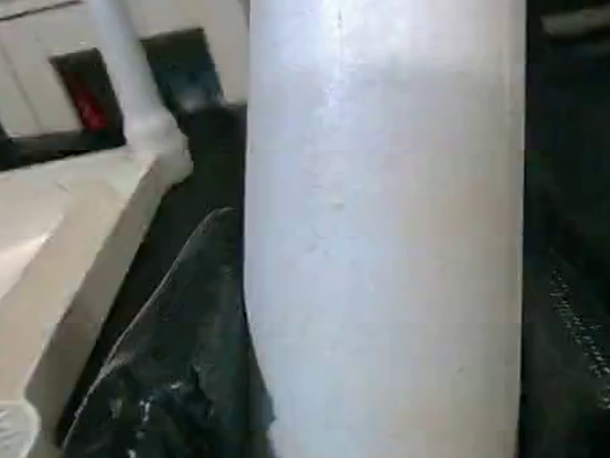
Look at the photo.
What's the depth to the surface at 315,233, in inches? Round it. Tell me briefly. About 3 in from the camera.
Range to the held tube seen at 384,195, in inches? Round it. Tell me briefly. That's 3 in.
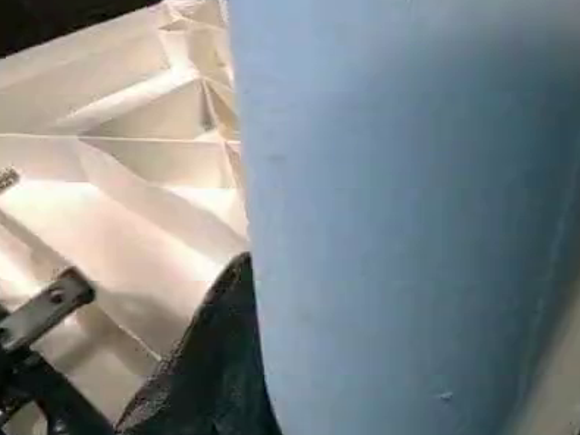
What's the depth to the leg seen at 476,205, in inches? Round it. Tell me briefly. About 2 in from the camera.
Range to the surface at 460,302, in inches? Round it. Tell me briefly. That's 2 in.
